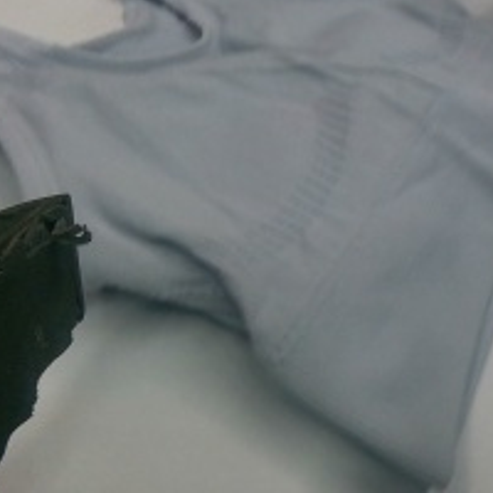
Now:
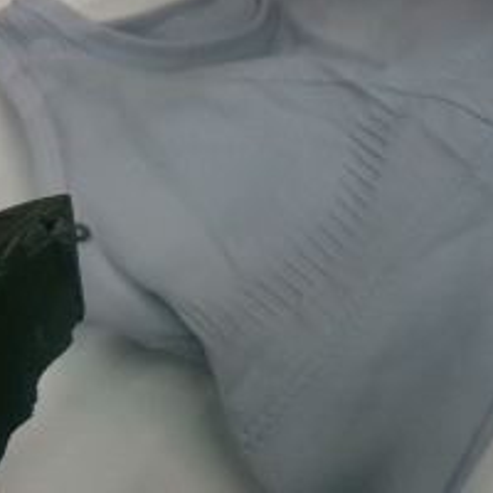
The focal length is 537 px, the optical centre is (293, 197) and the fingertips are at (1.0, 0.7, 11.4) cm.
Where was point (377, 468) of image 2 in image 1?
[402, 370]
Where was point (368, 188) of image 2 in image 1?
[341, 145]
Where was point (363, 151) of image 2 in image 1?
[329, 117]
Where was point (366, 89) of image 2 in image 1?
[322, 70]
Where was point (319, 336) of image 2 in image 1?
[328, 260]
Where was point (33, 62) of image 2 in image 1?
out of view
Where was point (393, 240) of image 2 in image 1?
[372, 181]
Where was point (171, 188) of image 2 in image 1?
[157, 160]
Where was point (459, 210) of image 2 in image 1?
[422, 156]
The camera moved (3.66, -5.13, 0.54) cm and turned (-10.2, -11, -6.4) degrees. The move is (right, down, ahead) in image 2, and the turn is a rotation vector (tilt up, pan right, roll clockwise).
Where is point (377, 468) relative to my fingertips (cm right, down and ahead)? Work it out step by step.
Same point in image 1: (402, 370)
Lens distortion: small
With the camera's turn undone = (402, 370) rotated by (10.2, 11, 6.4) degrees = (492, 292)
Shift in y = 292 - 468 = -176 px
Pixels from centre = 292 - 197 = 95 px
Depth = (focal length · move down - pixels from centre · move ahead) / shift = (537 · (-5.13) - 95 · 0.54) / (-176) = (-2754.81 - 51.3) / (-176) = -2806.11 / (-176) = 15.9 cm
Right of the camera = (x - centre x) · depth / focal length = (377 - 293) · 15.9 / 537 = 2.5 cm
Down from the camera = (y - centre y) · depth / focal length = (468 - 197) · 15.9 / 537 = 8.0 cm
From the fingertips = (right, down, depth) - fingertips = (2.5, 8.0, 15.9) - (1.0, 0.7, 11.4) = (1.5, 7.3, 4.5) cm
Between the fingers? no
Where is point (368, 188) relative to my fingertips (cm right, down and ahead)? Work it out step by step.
Same point in image 1: (341, 145)
Lens distortion: small
With the camera's turn undone = (341, 145) rotated by (10.2, 11, 6.4) degrees = (463, 54)
Shift in y = 54 - 188 = -134 px
Pixels from centre = 54 - 197 = -143 px
Depth = (focal length · move down - pixels from centre · move ahead) / shift = (537 · (-5.13) - (-143) · 0.54) / (-134) = (-2754.81 - (-77.22)) / (-134) = -2677.59 / (-134) = 20.0 cm
Right of the camera = (x - centre x) · depth / focal length = (368 - 293) · 20.0 / 537 = 2.8 cm
Down from the camera = (y - centre y) · depth / focal length = (188 - 197) · 20.0 / 537 = -0.3 cm
From the fingertips = (right, down, depth) - fingertips = (2.8, -0.3, 20.0) - (1.0, 0.7, 11.4) = (1.8, -1.0, 8.6) cm
Between the fingers? no
